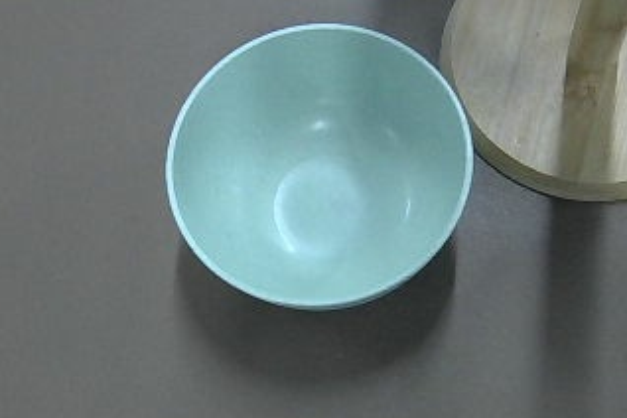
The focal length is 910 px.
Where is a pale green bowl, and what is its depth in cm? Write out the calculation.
Position in the image: (322, 154)
Edge pixels: (255, 294), (383, 36)
Span in pixels = √((383 - 255)² + (294 - 36)²) = 288 px
Physical span ≈ 12.9 cm
Depth = focal length × physical span / span in pixels = 910 × 12.9 / 288 = 40.8 cm
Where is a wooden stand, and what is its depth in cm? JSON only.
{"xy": [594, 56], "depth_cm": 43.0}
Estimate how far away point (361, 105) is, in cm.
43.2
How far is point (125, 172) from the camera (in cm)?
46.1
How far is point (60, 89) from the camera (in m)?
0.476
